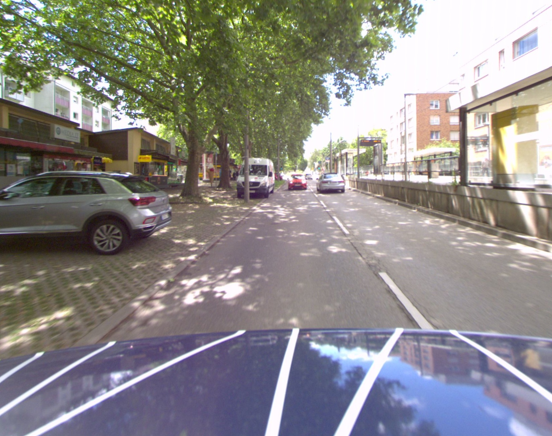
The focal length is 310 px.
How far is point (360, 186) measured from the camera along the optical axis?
22.8 m

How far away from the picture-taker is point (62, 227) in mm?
5895

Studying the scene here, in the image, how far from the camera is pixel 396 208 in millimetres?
12724

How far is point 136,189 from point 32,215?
1836 millimetres

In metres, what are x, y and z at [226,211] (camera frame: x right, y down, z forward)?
(-2.07, -0.33, 13.45)

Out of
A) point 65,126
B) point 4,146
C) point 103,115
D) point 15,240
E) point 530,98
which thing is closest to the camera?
point 15,240

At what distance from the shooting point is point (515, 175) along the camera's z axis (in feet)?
21.0

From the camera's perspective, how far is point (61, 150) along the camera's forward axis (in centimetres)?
1160

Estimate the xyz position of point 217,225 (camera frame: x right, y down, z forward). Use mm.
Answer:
(-1853, 182, 10356)

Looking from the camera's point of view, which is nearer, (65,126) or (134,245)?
(134,245)

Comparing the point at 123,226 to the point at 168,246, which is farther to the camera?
the point at 168,246

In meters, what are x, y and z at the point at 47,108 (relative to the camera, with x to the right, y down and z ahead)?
(-33.66, -16.44, 46.07)

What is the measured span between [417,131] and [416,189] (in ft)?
150

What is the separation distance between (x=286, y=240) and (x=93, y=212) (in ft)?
13.6

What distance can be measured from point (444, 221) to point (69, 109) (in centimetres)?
5955

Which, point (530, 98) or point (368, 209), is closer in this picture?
point (530, 98)

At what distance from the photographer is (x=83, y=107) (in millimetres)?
54648

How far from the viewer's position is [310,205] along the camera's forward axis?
15430 millimetres

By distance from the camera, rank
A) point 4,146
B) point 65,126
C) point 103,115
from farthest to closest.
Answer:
point 103,115 > point 65,126 > point 4,146

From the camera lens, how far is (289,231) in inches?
352

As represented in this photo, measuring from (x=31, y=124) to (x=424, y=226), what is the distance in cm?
1645

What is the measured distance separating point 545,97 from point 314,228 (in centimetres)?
661

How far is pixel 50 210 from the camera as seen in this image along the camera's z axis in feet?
19.2
